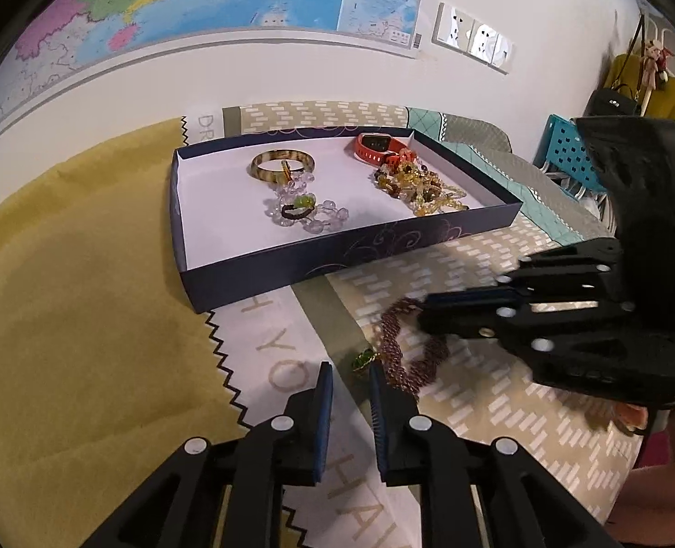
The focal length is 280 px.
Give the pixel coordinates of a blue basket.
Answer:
[565,154]

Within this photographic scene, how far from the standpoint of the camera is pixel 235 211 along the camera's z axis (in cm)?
20.4

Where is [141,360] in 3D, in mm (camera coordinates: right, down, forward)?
(-102, 42, 115)

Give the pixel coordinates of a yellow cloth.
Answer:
[73,305]

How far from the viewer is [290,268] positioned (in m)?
0.153

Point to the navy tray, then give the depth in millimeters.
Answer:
(331, 255), 161 millimeters

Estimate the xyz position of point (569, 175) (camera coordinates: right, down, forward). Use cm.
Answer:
(73.6, -34.4, 64.3)

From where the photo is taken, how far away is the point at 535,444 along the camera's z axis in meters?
0.104

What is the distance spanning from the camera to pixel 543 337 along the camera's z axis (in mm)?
88

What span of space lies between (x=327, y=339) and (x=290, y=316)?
0.94 inches

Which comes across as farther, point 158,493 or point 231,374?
point 231,374

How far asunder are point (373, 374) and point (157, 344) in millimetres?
111

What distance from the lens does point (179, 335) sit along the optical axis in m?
0.130

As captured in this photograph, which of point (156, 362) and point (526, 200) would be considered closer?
point (156, 362)

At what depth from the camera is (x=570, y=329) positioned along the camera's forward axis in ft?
0.267

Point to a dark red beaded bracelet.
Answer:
(397, 351)

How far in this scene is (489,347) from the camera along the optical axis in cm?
14.8

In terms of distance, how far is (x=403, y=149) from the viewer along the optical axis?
283 millimetres

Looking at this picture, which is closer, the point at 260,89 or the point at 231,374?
the point at 231,374

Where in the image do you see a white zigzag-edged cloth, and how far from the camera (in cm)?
[276,351], 13.2 cm

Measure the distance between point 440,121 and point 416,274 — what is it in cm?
41.6

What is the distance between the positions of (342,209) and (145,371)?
16.8cm
